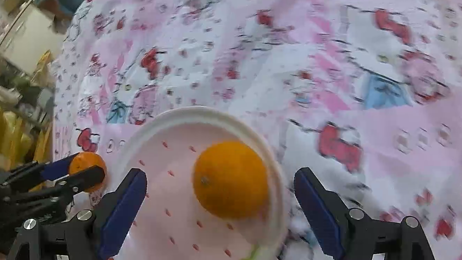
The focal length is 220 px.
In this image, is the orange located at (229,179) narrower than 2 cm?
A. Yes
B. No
B

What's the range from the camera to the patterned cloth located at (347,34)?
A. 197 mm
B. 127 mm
A

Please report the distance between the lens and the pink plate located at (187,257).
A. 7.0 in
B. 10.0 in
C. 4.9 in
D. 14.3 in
A

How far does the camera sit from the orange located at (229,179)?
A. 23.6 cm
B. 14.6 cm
B

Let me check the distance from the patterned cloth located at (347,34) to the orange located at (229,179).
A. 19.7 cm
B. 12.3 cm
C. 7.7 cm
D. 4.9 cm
A

